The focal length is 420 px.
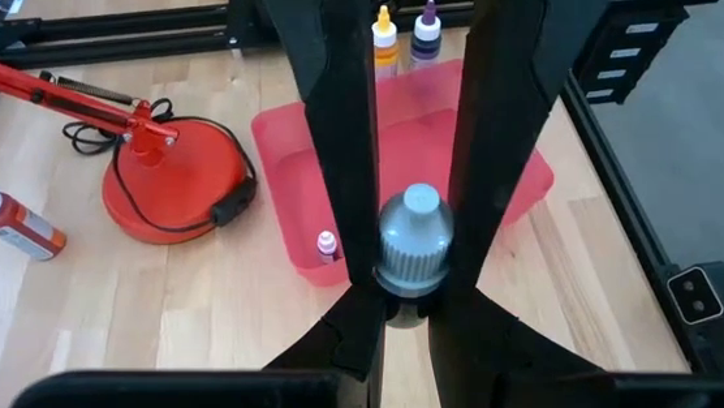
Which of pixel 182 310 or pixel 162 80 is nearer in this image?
pixel 182 310

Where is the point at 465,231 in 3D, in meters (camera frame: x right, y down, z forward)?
(0.019, 0.005, 0.079)

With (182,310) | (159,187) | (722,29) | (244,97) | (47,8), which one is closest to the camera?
(182,310)

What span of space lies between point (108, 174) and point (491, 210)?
47.8cm

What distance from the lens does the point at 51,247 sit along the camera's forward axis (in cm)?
42.1

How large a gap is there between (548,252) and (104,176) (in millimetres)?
472

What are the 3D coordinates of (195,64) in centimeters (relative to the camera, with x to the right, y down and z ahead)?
(-22.3, -18.7, 57.3)

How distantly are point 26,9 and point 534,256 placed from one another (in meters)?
0.77

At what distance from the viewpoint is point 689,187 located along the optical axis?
1418mm

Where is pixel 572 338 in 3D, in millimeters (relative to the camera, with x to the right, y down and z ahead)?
(193, 123, 377)

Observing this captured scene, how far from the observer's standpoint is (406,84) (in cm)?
46.7

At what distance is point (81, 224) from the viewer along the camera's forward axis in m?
0.45

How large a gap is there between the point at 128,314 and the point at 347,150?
1.339 feet

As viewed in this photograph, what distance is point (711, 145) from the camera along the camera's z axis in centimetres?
150.7

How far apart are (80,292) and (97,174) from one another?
0.469 ft

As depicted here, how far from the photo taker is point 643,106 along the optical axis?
1.61m

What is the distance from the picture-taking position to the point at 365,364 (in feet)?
0.20

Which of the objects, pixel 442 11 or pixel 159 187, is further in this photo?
pixel 442 11

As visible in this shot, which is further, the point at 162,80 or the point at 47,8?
the point at 47,8

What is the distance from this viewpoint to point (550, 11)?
64 millimetres

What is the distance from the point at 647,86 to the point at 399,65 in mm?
1625

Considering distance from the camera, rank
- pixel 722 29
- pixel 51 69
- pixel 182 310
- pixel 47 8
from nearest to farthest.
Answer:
pixel 182 310 < pixel 51 69 < pixel 47 8 < pixel 722 29

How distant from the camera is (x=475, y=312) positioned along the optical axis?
0.252 feet
